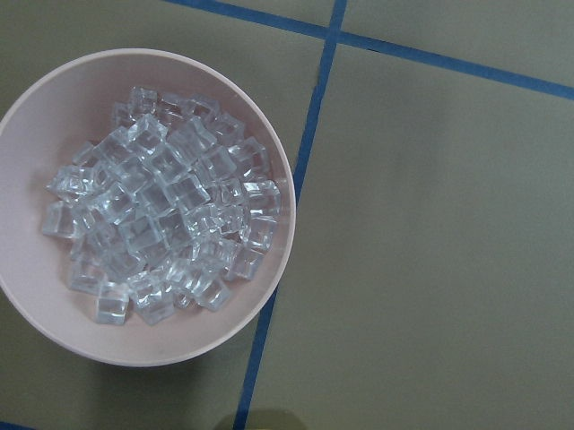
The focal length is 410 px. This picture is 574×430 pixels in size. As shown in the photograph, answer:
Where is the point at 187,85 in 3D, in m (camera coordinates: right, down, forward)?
(-0.070, -0.090, 0.291)

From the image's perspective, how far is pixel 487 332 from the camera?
0.363m

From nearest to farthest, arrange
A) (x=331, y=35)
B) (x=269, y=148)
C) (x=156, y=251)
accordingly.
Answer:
(x=269, y=148) → (x=156, y=251) → (x=331, y=35)

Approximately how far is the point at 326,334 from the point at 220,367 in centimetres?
9.8

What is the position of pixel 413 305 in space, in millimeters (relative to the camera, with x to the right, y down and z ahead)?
(110, 81, 362)

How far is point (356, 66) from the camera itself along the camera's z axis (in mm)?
351

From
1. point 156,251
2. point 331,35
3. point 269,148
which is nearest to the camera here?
point 269,148

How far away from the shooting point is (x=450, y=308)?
1.189 feet

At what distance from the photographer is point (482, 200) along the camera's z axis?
1.172ft

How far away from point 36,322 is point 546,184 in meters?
0.405

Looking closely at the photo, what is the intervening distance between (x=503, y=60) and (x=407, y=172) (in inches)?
4.89

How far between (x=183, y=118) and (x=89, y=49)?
0.405 feet

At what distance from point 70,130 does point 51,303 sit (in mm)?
125

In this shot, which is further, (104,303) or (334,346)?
(334,346)

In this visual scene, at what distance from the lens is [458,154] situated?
1.165 feet

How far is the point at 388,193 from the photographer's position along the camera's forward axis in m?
0.357

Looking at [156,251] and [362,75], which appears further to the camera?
[362,75]

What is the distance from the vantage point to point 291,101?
0.353m

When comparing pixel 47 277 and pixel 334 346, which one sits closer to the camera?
pixel 47 277

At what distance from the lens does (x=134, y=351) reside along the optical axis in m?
0.277

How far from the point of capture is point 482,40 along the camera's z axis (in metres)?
0.350

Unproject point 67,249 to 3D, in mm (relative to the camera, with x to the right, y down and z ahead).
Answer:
(-168, 27, 315)

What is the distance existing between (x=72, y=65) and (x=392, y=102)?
0.242 metres
